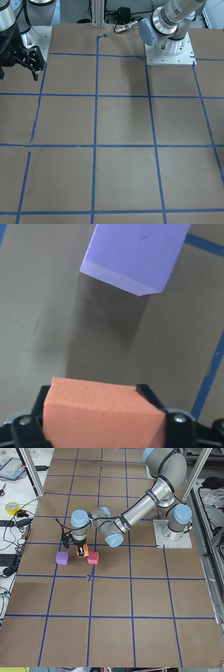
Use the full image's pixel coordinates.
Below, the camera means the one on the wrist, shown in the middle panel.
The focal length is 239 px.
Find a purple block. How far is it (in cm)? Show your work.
Location: (135, 249)
Opposite edges: (95, 229), (175, 261)
Size in pixels = sqrt((175 - 95)**2 + (261 - 229)**2) = 86 px
Actual size ~ 6.2 cm
Distance = focal length * actual size / size in pixels = 239 * 6.2 / 86 = 17.2 cm
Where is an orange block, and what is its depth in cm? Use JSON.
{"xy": [102, 419], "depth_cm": 11.5}
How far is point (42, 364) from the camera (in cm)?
23.8
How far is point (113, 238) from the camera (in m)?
0.168
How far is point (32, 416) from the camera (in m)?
0.110
